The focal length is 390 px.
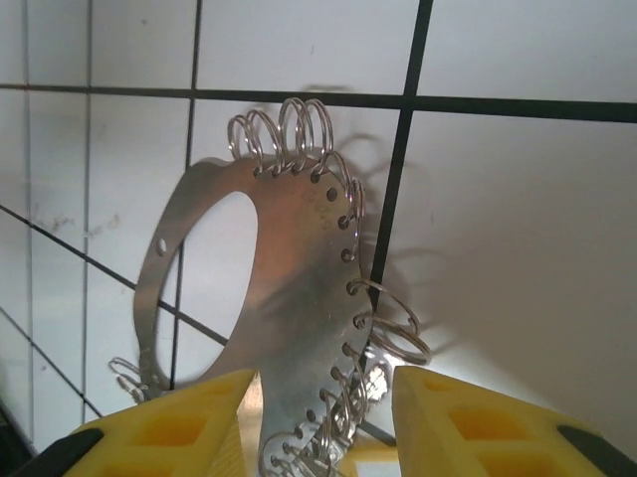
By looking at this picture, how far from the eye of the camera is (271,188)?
140 mm

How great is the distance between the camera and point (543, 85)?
0.291 ft

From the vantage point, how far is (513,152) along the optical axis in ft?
0.31

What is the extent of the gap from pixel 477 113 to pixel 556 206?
0.03m

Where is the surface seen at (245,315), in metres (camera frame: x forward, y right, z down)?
(0.153, -0.028, 0.028)

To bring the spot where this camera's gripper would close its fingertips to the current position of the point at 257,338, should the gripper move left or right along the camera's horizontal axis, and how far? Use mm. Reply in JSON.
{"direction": "left", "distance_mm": 25}

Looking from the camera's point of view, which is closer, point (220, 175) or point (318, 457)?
point (318, 457)

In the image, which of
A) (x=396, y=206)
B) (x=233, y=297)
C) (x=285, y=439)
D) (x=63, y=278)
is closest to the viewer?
(x=396, y=206)

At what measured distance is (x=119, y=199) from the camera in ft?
0.69

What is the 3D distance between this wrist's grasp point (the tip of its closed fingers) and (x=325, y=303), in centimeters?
3.7

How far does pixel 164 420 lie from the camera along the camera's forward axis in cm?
7.1

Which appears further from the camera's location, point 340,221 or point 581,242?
point 340,221

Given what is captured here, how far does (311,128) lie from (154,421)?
9.6 centimetres

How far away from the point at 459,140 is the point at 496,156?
0.01 m

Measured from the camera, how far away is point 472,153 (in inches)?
3.92

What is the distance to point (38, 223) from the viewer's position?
0.29 metres

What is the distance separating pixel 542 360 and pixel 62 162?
284 millimetres

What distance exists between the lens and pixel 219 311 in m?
0.17

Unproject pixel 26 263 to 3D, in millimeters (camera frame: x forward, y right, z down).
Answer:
(313, -235, 17)

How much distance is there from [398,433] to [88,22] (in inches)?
10.08

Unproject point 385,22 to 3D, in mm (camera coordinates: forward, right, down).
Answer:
(111, 19, -63)

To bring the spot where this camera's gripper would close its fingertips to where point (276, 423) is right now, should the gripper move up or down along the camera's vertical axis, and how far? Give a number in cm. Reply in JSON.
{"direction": "down", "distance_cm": 3.1}

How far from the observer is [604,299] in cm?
8.5

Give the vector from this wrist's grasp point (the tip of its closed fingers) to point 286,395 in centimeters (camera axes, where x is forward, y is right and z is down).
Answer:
(4.6, -1.3, 2.0)

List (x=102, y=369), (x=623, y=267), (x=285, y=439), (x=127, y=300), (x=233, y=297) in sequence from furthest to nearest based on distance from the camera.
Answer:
(x=102, y=369), (x=127, y=300), (x=233, y=297), (x=285, y=439), (x=623, y=267)

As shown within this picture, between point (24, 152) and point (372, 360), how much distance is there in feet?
1.03

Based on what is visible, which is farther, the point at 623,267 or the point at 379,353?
the point at 379,353
